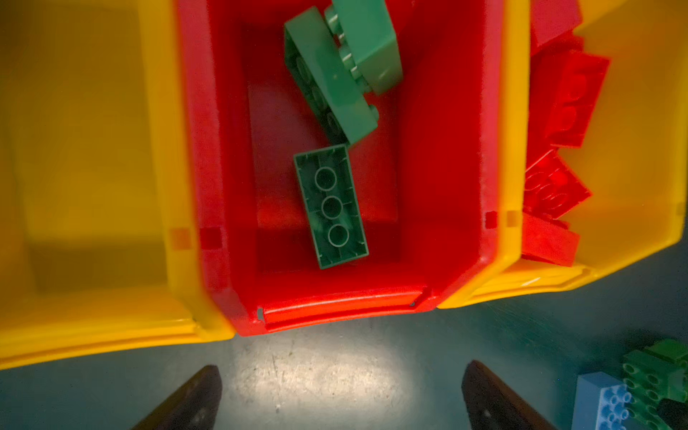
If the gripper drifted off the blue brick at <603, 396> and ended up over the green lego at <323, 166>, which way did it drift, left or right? left
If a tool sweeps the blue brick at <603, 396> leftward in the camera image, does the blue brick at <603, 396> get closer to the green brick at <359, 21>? yes
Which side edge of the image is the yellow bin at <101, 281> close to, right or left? left
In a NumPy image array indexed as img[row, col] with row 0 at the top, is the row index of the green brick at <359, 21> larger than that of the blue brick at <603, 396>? no
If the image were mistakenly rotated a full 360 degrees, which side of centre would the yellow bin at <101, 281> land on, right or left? left
